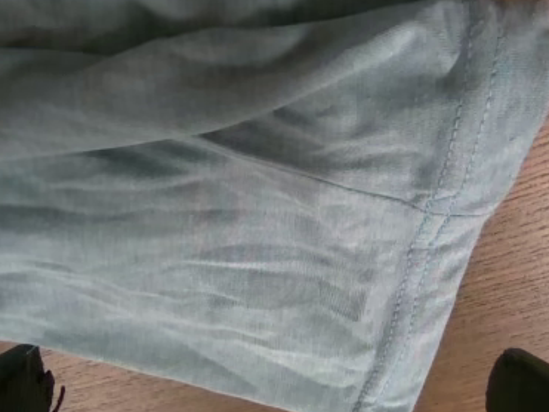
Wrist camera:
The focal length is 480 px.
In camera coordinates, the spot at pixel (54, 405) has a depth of 0.223 meters.
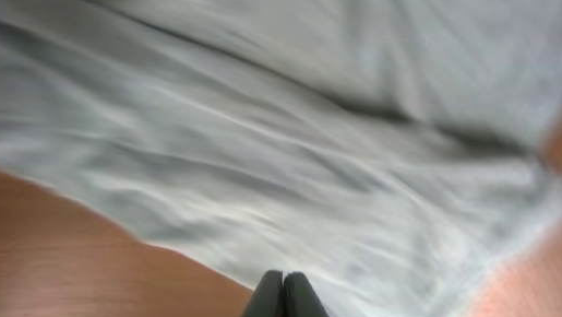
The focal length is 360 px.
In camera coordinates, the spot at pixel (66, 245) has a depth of 0.231 meters.
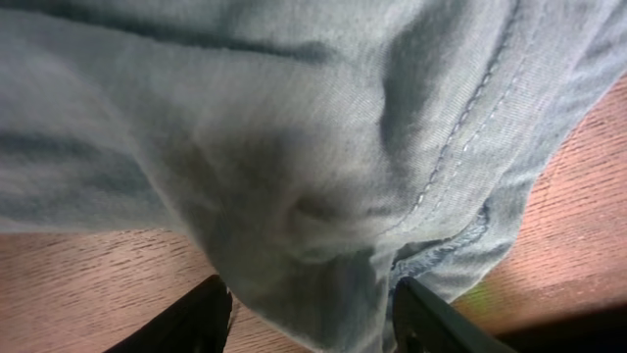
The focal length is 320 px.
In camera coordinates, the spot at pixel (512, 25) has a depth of 0.068 meters.
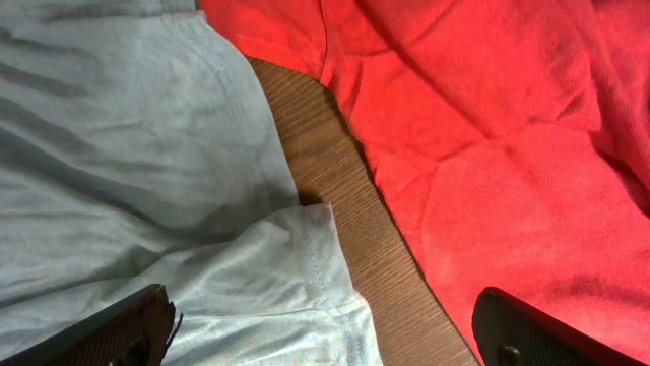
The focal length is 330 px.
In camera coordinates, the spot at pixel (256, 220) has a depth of 0.193 meters.
